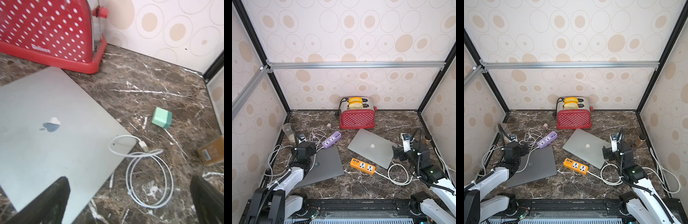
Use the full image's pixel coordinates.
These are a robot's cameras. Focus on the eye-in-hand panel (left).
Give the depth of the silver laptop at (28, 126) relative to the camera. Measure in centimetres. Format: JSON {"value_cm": 27.6}
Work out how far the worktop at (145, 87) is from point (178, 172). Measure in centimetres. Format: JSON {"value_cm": 24.6}
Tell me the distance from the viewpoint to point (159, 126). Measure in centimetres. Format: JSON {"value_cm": 31.7}
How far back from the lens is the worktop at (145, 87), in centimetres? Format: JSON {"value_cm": 39.7}
